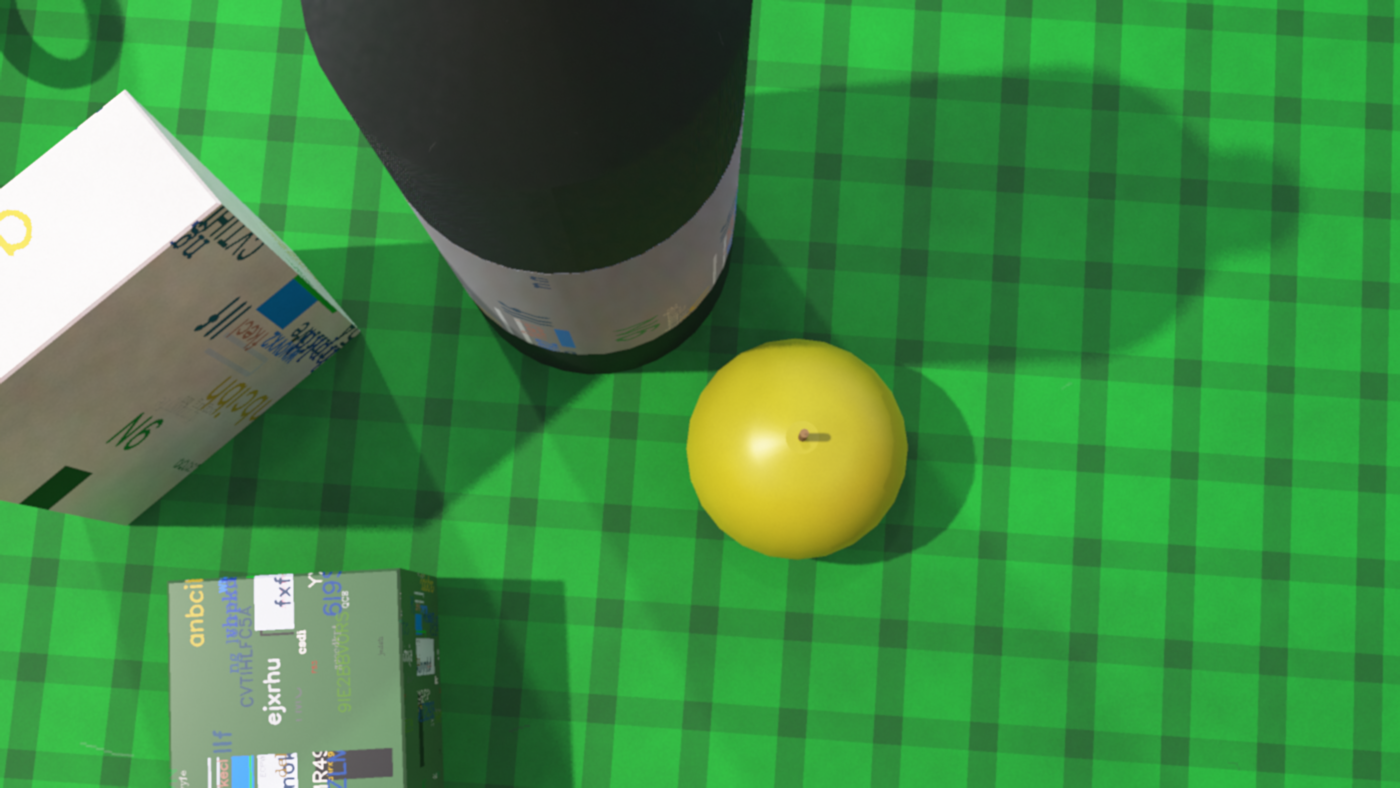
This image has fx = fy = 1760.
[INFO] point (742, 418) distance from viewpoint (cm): 50
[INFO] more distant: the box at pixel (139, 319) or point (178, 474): point (178, 474)
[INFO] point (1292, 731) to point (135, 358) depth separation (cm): 11
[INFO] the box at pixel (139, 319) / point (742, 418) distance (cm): 17
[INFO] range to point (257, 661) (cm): 48
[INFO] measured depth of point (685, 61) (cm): 32
